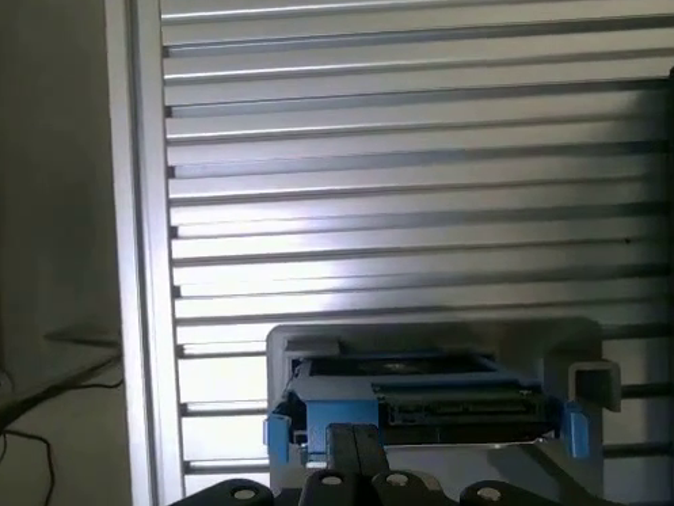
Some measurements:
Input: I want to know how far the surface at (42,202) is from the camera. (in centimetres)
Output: around 118.1cm
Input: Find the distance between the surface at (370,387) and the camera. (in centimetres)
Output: around 21.9cm
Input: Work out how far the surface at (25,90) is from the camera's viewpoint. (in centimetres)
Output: around 118.9cm
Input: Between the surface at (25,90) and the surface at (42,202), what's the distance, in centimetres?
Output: around 26.0cm
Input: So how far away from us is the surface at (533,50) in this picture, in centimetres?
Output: around 35.3cm
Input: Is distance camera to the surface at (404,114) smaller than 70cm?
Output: yes
